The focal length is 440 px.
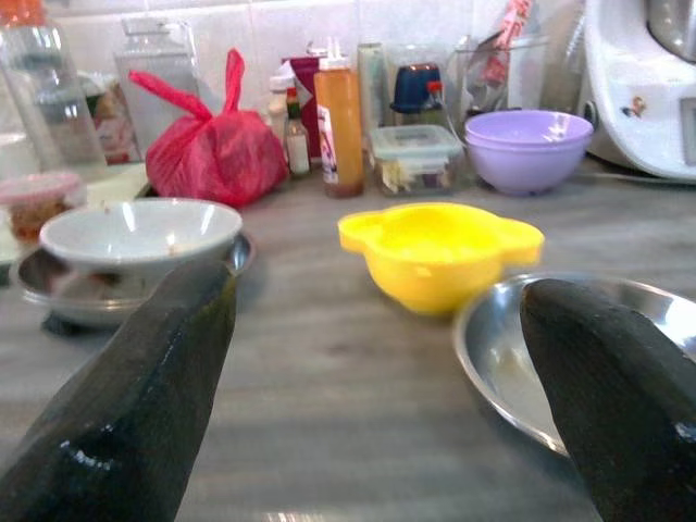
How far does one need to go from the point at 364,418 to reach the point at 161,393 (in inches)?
7.45

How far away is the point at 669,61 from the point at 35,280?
2.237ft

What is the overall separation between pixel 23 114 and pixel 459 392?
2.094 feet

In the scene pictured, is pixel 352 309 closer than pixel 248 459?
No

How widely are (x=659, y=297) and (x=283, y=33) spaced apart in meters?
0.667

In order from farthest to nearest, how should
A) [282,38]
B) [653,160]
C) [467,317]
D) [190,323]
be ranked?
[282,38] > [653,160] > [467,317] > [190,323]

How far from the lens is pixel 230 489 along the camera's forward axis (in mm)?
204

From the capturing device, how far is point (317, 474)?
0.208 m

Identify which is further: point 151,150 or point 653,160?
point 151,150

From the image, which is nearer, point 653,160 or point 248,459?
point 248,459

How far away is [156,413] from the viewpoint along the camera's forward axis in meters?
0.061

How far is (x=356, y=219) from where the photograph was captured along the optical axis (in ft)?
1.125

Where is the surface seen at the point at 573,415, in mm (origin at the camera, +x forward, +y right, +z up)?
(80, 41, -29)

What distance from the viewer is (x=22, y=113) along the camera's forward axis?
1.856 ft

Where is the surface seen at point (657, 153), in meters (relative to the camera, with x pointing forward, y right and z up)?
(0.490, 0.341, 0.118)

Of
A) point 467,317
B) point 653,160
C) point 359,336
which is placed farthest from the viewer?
point 653,160

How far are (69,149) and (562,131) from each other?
64.6 centimetres

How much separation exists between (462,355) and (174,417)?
0.185m

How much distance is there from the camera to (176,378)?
67 millimetres

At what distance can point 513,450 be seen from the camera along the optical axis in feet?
0.693

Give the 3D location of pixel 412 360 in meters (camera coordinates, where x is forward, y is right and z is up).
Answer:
(0.273, 0.037, -0.063)

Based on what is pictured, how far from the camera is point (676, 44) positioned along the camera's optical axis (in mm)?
523

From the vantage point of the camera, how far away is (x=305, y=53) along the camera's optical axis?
721mm
